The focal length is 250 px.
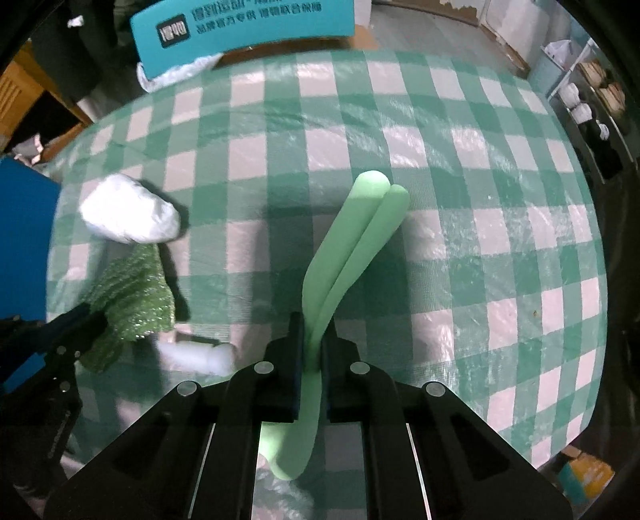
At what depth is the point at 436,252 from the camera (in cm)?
15.2

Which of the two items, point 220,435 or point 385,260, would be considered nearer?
point 220,435

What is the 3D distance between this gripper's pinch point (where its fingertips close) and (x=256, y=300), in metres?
0.046

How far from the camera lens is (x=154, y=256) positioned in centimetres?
14.6

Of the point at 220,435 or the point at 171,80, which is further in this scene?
the point at 171,80

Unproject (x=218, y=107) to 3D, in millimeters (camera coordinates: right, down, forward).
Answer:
(-80, -131, 175)

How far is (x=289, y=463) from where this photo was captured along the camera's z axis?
0.343 feet

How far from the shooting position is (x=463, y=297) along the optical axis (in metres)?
0.144

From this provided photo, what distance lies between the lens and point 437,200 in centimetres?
15.7

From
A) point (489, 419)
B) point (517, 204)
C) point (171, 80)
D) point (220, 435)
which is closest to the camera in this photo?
point (220, 435)

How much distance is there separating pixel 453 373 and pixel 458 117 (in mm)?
203

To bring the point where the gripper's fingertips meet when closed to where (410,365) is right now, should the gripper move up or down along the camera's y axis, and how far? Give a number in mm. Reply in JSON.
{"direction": "down", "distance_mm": 33}

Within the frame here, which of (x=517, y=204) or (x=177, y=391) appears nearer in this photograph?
(x=177, y=391)

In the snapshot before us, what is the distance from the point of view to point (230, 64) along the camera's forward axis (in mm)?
294

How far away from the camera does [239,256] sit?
163 mm

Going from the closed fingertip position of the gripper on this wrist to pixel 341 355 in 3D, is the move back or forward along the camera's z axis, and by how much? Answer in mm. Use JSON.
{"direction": "back", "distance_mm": 44}

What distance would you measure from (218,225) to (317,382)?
123 millimetres

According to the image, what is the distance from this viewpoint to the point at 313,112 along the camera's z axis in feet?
0.556

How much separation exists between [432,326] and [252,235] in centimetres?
13.5

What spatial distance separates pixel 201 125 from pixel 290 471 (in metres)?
0.264

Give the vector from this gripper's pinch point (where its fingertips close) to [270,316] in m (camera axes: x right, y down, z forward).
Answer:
(-0.027, 0.000, 0.025)

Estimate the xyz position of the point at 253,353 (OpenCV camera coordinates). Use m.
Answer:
(-0.037, 0.061, 0.149)

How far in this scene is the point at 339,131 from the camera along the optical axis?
0.168 m

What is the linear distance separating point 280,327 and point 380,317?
0.064 metres

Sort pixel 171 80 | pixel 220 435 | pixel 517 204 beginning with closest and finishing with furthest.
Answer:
pixel 220 435 < pixel 517 204 < pixel 171 80

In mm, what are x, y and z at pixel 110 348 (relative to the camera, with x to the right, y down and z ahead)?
(-138, 62, 121)

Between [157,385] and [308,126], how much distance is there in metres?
0.230
